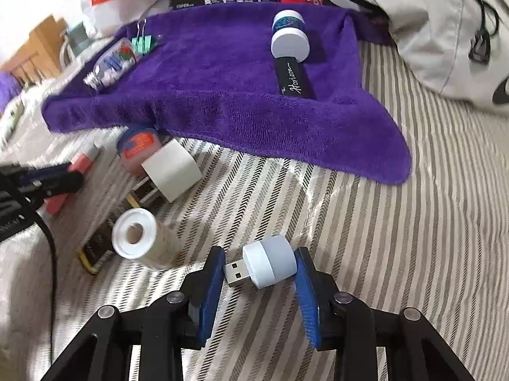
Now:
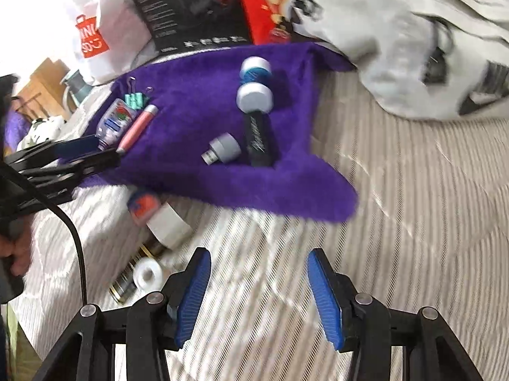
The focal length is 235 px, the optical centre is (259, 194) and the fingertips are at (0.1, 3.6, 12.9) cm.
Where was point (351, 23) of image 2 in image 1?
out of view
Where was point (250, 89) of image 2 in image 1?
[287, 32]
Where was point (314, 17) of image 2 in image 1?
out of view
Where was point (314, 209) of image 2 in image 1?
[367, 164]
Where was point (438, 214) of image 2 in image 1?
[481, 192]
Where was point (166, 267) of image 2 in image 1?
[163, 224]
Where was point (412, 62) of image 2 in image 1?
[460, 37]
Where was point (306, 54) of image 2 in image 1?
[345, 16]
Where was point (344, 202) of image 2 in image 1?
[400, 160]
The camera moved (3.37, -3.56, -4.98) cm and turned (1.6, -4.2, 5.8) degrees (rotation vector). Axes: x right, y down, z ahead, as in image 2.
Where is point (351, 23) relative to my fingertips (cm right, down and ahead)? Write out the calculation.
Match in image 1: out of view, so can't triangulate
Estimated depth ≈ 17.4 cm
Right of the camera ≈ 9.1 cm
Down from the camera ≈ -17.0 cm
Offset = (right, down, depth) − fingertips = (9.1, -17.0, 17.4) − (0.1, 3.6, 12.9) = (9.0, -20.6, 4.5) cm
Would the fingertips close on that exact spot? no
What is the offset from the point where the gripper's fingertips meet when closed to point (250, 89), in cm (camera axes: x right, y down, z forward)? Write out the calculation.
Match in image 1: (287, 32)
Lens distortion: too large to triangulate
Estimated depth ≈ 22.5 cm
Right of the camera ≈ -0.9 cm
Down from the camera ≈ -10.8 cm
Offset = (right, down, depth) − fingertips = (-0.9, -10.8, 22.5) − (0.1, 3.6, 12.9) = (-1.0, -14.4, 9.6) cm
Would the fingertips close on that exact spot? no
